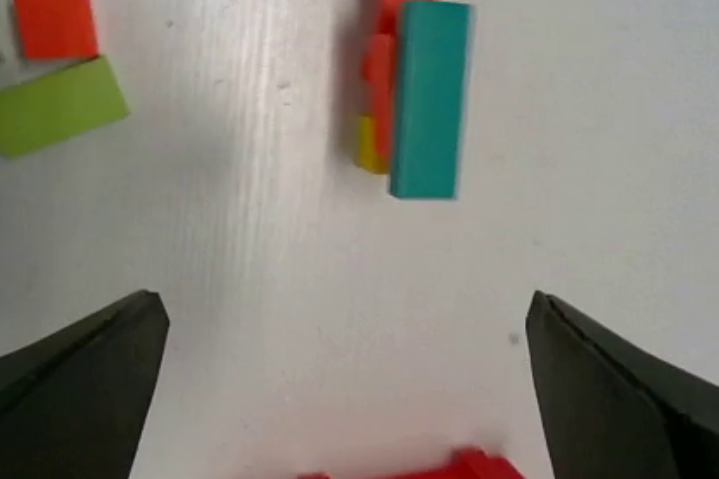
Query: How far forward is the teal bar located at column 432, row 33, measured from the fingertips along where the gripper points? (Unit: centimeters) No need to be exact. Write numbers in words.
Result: Fourteen centimetres.
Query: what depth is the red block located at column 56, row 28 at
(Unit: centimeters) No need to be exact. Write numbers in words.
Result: Twenty-four centimetres.
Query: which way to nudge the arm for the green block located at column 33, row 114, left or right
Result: Left.
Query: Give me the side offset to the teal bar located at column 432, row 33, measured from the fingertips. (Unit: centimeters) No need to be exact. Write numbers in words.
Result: Right three centimetres.
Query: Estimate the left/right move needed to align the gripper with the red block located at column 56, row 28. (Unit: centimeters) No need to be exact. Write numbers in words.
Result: Left eleven centimetres.
